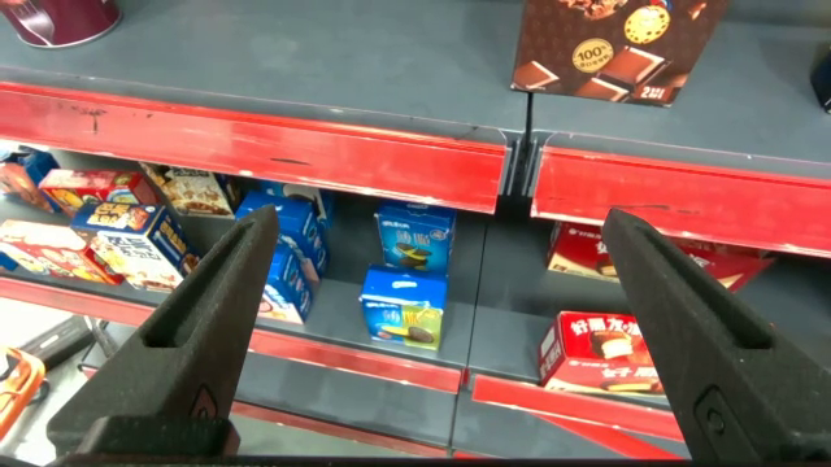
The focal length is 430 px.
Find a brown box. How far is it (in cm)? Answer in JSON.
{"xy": [610, 47], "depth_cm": 21.0}
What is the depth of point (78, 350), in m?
1.08
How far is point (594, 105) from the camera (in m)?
0.23
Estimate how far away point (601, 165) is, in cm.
21.7
